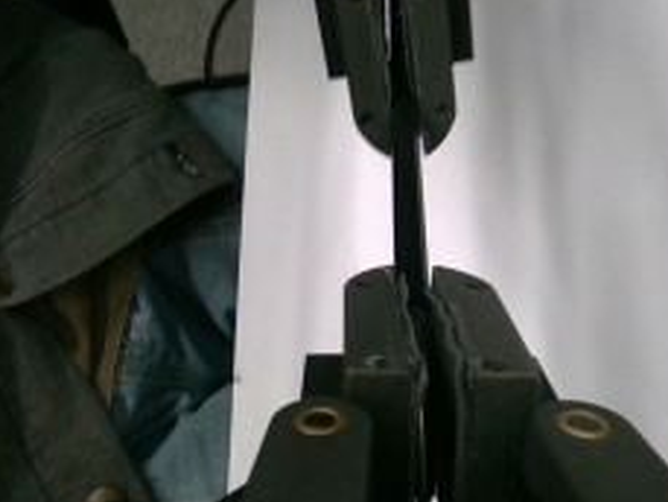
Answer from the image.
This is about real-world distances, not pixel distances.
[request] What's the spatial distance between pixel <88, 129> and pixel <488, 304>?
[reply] About 30.2 cm, straight-line.
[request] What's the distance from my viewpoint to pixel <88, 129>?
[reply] The depth is 34.2 cm.
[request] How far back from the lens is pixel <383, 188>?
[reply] Maybe 24.3 cm.
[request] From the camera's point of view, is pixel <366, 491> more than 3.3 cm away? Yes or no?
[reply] Yes.
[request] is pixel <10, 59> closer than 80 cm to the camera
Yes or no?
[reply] Yes.
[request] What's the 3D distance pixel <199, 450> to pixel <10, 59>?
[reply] Close to 24.0 cm.
